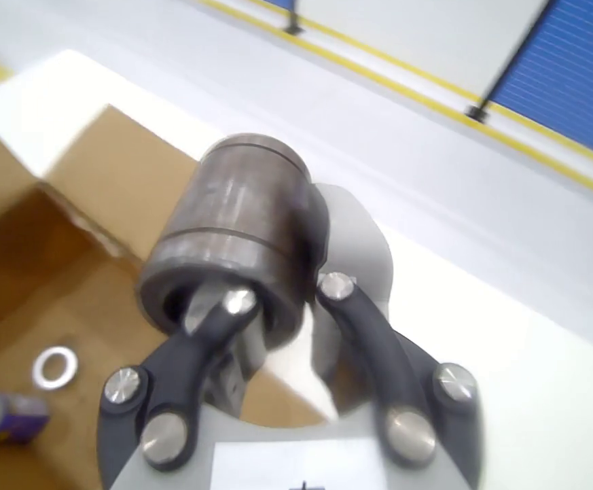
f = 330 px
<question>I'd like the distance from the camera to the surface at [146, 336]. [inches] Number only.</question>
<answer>18</answer>
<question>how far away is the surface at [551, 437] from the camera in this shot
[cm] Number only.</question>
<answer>44</answer>
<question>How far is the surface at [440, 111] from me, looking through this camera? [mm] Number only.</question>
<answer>2032</answer>
